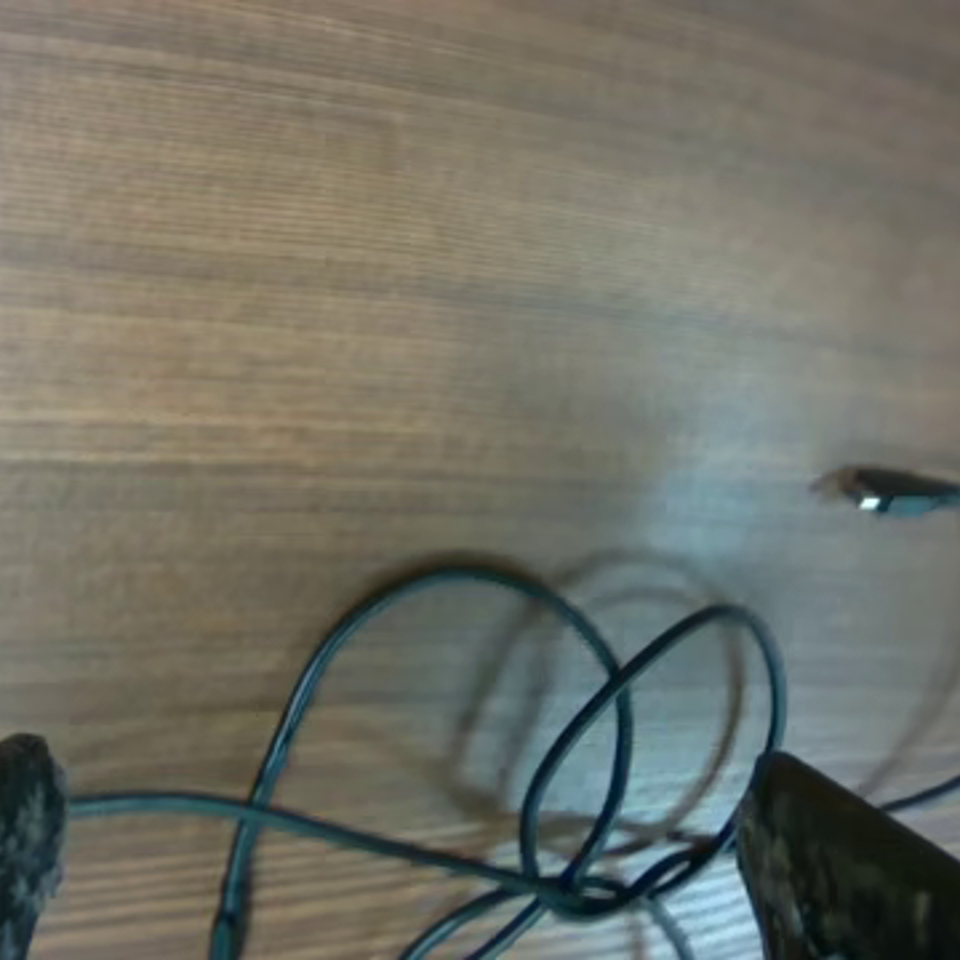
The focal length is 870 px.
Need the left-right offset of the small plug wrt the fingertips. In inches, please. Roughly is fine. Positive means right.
7
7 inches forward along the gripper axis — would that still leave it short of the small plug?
yes
